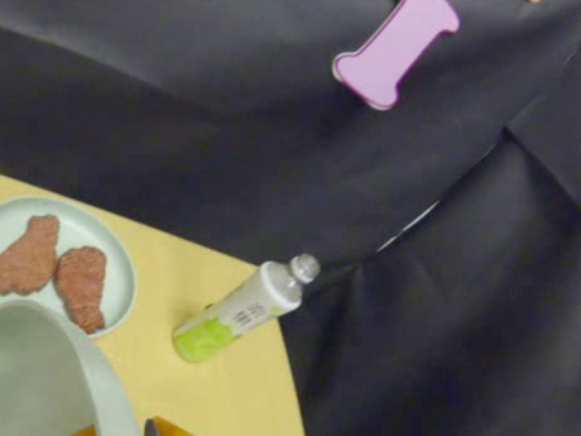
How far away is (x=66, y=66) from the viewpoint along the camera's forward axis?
1.501ft

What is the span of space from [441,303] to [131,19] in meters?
0.836

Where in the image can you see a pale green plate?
(19, 407)

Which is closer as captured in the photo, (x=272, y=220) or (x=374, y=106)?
(x=374, y=106)

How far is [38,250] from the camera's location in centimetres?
39.0

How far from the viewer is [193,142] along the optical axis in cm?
63.1

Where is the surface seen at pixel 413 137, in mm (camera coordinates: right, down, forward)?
(262, -186, 783)

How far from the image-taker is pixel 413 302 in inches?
35.16

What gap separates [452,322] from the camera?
32.38 inches

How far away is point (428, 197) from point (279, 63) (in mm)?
513

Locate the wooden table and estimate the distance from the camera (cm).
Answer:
(193, 394), 44.3 cm

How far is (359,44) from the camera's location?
1.985 feet

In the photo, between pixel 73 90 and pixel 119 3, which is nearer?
pixel 119 3

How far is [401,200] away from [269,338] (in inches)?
18.41

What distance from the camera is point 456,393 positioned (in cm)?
75.1

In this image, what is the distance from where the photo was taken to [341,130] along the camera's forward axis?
2.353ft

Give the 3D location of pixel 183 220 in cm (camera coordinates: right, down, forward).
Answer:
(-19.7, 0.5, 73.7)

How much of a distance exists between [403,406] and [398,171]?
0.567 metres
